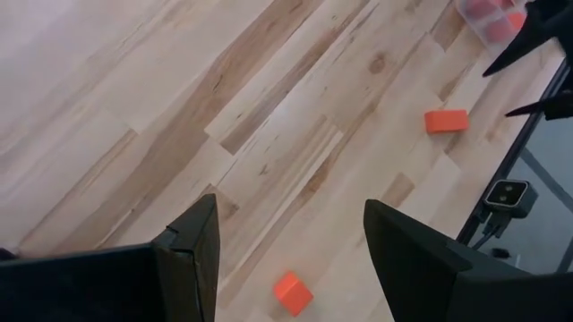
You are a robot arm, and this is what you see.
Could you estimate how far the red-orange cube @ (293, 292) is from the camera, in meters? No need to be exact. 0.32 meters
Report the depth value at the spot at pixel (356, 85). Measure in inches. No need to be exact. 15 inches
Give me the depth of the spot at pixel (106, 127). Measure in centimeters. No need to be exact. 29 centimeters
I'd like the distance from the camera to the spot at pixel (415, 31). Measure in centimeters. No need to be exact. 41 centimeters
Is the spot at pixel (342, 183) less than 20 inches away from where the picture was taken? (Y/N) Y
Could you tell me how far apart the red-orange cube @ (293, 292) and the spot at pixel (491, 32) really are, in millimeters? 468 millimeters
